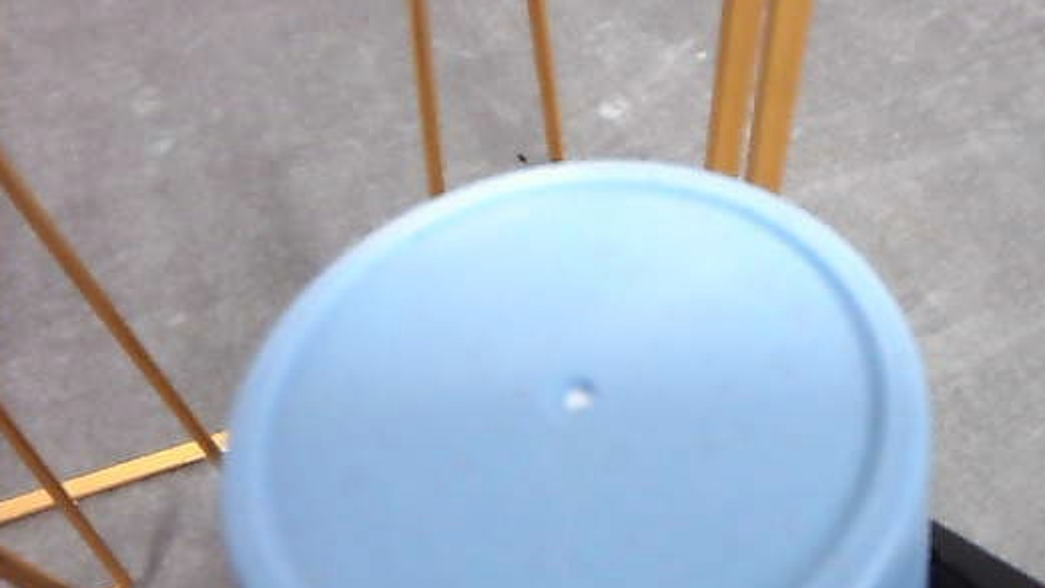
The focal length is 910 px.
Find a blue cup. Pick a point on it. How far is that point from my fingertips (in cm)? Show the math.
Where the fingertips would meet: at (640, 538), depth ≈ 13.3 cm
Blue cup: at (578, 468), depth ≈ 7.5 cm
Forward = object depth − fingertip depth = 7.5 − 13.3 = -5.8 cm
Right of the fingertips ≈ -0.5 cm
Down from the fingertips ≈ -1.7 cm
Total distance = √(forward² + right² + down²) = √((-5.8)² + (-0.5)² + (-1.7)²) = 6.1 cm
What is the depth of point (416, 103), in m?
0.343
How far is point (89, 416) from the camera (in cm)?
25.8
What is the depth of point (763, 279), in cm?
8.5
